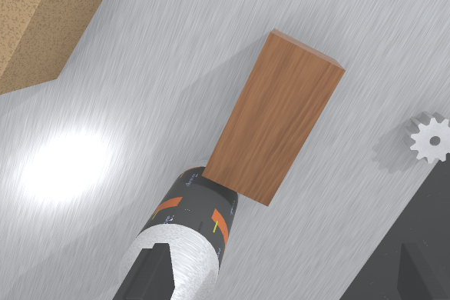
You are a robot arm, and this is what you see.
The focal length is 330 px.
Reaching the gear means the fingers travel 0.12 meters right, 0.01 meters up and 0.15 meters forward.
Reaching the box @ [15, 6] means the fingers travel 0.17 meters left, 0.10 meters up and 0.11 meters forward.
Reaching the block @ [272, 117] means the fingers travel 0.01 meters left, 0.03 meters up and 0.12 meters forward.
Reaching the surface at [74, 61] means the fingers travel 0.19 meters left, 0.06 meters up and 0.18 meters forward.
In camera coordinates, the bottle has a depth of 0.22 meters.
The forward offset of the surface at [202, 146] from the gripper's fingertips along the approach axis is 0.18 meters.
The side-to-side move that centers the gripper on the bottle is 0.06 meters left.
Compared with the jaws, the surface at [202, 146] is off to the left.
